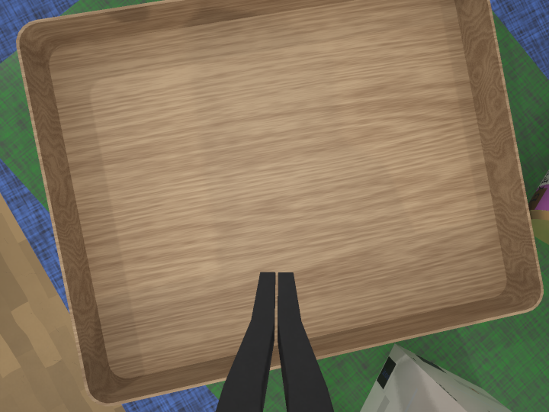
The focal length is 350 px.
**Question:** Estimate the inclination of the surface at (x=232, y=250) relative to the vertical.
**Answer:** Around 90 degrees.

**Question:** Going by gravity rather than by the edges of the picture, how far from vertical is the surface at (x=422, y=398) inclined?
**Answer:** Around 0 degrees.

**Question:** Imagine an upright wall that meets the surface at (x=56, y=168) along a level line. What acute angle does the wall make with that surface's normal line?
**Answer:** Around 90 degrees.

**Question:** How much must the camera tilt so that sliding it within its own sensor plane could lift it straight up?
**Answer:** Around 86 degrees.

